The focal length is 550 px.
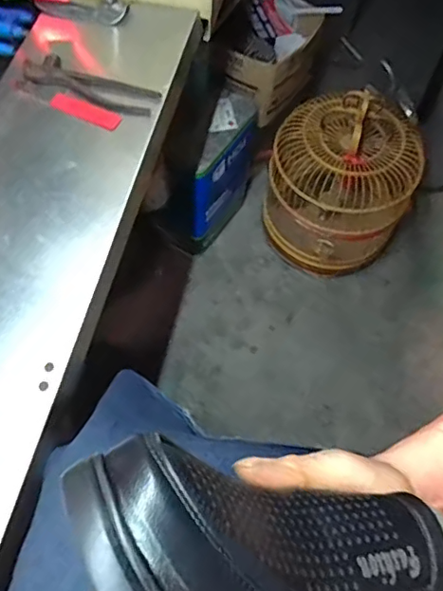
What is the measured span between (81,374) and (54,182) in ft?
1.845

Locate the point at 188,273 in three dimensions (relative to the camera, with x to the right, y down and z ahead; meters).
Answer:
(-0.092, -0.062, 1.519)

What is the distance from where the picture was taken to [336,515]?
0.827ft

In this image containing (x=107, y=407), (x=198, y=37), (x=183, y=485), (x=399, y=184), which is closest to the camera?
(x=183, y=485)

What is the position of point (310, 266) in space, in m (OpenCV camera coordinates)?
(0.238, -0.081, 1.495)

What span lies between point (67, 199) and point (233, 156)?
2.361ft

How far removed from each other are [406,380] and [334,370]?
0.170 metres

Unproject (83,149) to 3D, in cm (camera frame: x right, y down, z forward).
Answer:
(-17.6, -18.6, 68.6)

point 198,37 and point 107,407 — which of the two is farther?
point 198,37

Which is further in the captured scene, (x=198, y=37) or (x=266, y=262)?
(x=266, y=262)

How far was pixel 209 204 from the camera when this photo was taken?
52.79 inches

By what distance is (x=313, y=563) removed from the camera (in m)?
0.227

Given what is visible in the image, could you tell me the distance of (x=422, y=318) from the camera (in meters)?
1.443

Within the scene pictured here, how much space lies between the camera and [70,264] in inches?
24.18

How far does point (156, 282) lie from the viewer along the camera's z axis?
1.474m

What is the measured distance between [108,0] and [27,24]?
153mm

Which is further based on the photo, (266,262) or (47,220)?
(266,262)

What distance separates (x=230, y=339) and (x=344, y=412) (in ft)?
1.062

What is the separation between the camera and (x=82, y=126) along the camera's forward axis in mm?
707

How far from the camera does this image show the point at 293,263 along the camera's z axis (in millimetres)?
1519

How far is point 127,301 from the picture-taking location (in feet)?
4.601

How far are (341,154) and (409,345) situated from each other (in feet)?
1.641

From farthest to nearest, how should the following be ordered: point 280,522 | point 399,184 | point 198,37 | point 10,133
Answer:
point 399,184, point 198,37, point 10,133, point 280,522
